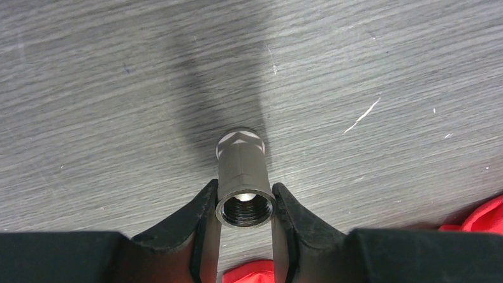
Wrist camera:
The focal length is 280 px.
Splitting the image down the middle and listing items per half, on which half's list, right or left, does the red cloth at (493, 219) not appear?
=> left
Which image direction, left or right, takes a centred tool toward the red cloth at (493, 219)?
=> right
